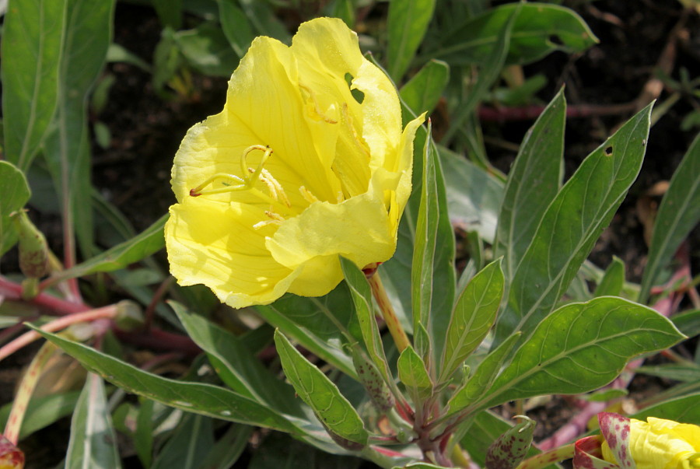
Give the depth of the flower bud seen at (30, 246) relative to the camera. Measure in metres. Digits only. 0.348
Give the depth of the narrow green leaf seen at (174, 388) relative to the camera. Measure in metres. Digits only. 0.304
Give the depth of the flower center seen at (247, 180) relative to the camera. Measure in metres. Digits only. 0.283
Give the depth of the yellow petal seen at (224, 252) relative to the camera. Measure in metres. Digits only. 0.288
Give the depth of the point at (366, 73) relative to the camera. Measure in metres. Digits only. 0.275
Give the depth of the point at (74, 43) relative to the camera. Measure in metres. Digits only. 0.408
